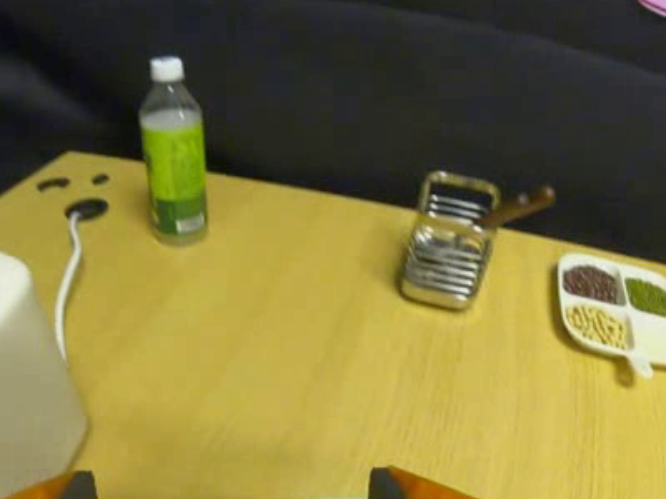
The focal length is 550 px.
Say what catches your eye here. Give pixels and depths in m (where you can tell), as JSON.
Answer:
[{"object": "white tray", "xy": [626, 313], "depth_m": 0.482}, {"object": "rack", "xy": [447, 247], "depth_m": 0.500}, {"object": "bottle", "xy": [172, 152], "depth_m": 0.484}, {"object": "counter", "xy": [293, 376], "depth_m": 0.403}, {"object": "white cord", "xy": [67, 285]}]

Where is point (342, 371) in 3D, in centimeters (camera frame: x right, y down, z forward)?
(0.9, 10.8, 41.4)

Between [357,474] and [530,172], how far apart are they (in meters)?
0.47

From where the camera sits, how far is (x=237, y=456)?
1.081ft

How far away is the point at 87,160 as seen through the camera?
730 mm

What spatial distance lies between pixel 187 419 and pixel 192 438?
1.8cm

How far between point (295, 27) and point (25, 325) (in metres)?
0.51

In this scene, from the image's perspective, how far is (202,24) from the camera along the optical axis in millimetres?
603

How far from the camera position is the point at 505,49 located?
56.1cm

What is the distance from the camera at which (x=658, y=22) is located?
49.7 centimetres

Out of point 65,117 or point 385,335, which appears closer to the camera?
point 385,335

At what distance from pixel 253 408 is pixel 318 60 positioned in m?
0.46

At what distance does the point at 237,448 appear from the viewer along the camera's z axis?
13.22 inches

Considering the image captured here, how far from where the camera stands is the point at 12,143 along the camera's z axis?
0.75 m

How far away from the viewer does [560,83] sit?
1.872 feet

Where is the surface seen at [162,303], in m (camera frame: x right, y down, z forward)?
(-0.149, 0.055, 0.462)

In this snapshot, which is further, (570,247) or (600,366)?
(570,247)

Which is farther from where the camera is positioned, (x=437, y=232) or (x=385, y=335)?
(x=437, y=232)
